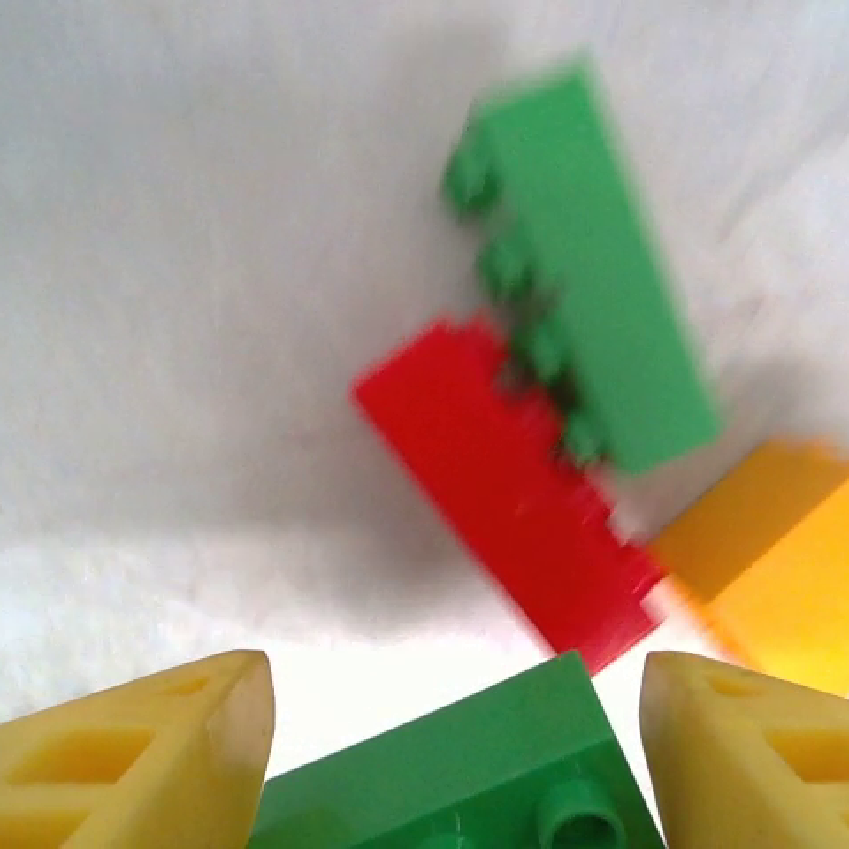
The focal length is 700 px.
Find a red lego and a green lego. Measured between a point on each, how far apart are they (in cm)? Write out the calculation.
Red lego: at (506, 487), depth ~ 11.0 cm
Green lego: at (462, 786), depth ~ 8.0 cm
Gap across the image ~ 3.3 cm
Depth gap = 11.0 - 8.0 = 3.0 cm
Straight-line distance = sqrt(gap across the image**2 + depth gap**2) = sqrt(3.3**2 + 3.0**2) = 4.5 cm
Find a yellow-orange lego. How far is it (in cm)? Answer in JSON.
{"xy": [807, 558], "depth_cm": 11.7}
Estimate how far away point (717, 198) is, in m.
0.140
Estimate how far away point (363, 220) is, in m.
0.134
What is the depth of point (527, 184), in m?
0.105
